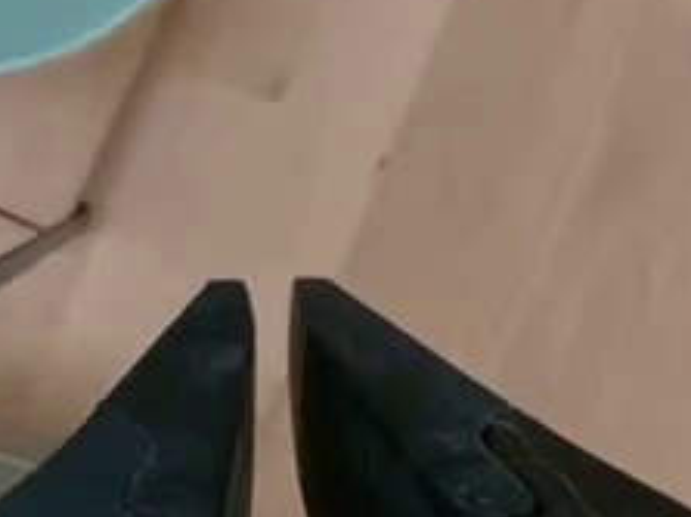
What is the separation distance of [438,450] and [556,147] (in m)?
0.349

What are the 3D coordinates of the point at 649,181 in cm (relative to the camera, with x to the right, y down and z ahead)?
(11.6, -3.2, 41.2)

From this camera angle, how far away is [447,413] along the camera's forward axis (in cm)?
7.5

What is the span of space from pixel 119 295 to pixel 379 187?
0.364ft

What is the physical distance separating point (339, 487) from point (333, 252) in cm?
31.1

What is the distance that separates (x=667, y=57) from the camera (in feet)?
1.335

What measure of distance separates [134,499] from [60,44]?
0.213m

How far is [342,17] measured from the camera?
1.280 feet

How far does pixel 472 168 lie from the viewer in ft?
1.323

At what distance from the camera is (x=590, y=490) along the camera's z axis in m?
0.066

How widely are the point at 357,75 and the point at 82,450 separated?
339 millimetres

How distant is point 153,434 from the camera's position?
6.8 cm

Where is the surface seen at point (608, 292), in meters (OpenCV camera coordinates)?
(0.100, 0.012, 0.415)

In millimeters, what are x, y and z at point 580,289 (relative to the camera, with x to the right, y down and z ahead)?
(89, 11, 413)

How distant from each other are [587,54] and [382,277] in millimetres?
118

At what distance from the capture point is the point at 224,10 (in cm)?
38.5

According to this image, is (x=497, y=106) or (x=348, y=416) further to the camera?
(x=497, y=106)

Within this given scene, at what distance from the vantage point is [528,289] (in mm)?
411

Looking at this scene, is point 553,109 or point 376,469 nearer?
point 376,469

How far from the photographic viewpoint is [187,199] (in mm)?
392
